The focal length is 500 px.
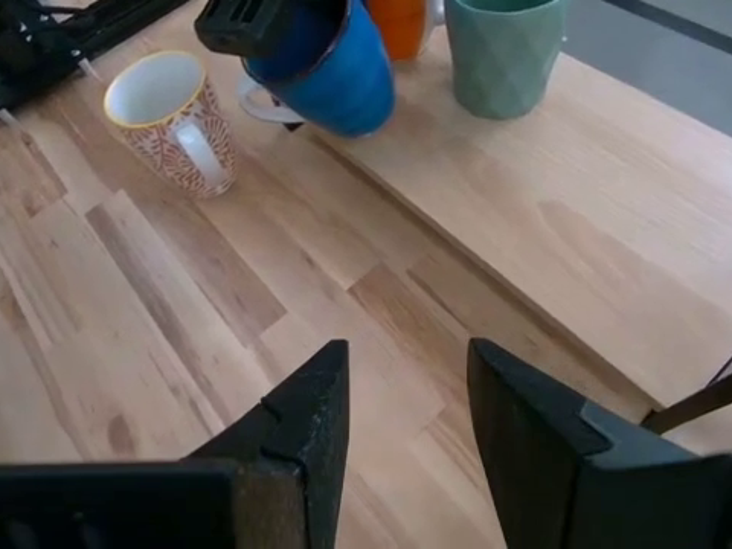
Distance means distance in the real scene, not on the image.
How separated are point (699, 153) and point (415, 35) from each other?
9.37 inches

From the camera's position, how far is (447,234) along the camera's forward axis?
35.6 cm

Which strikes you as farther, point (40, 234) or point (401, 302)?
point (40, 234)

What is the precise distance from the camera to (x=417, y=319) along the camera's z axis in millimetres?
374

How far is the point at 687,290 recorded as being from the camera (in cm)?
30.3

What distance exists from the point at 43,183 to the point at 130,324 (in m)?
0.220

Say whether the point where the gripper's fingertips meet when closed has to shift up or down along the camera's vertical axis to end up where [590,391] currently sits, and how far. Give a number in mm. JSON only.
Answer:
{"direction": "down", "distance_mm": 59}

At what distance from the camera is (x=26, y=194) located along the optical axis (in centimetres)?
51.1

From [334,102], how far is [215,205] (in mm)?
178

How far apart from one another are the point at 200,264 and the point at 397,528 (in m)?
0.264

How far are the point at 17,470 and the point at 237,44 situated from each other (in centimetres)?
28.4

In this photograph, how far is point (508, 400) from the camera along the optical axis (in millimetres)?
80

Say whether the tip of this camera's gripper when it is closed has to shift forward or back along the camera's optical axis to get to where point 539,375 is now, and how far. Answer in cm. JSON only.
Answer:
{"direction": "back", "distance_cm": 2.3}

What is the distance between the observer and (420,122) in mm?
408

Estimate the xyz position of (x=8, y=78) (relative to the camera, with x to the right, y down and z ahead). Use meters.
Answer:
(-0.416, -0.228, 0.574)

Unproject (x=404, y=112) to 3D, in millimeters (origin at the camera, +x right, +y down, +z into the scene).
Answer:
(33, -136, 417)

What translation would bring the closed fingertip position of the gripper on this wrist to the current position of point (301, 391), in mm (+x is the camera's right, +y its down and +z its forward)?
(-21, -1, -31)

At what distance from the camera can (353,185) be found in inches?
17.57

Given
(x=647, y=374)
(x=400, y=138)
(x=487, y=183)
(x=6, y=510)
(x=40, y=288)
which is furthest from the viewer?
(x=40, y=288)

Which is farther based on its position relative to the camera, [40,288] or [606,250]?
[40,288]

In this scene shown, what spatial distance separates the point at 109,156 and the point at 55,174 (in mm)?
59

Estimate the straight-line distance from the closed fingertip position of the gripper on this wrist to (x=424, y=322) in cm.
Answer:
26.5

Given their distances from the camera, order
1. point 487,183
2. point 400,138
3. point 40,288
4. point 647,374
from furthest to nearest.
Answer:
1. point 40,288
2. point 400,138
3. point 487,183
4. point 647,374

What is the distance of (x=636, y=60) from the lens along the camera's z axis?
156.4 centimetres

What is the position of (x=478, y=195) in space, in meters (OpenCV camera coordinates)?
(0.082, -0.057, 0.364)

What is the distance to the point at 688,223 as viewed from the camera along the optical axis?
32.5cm
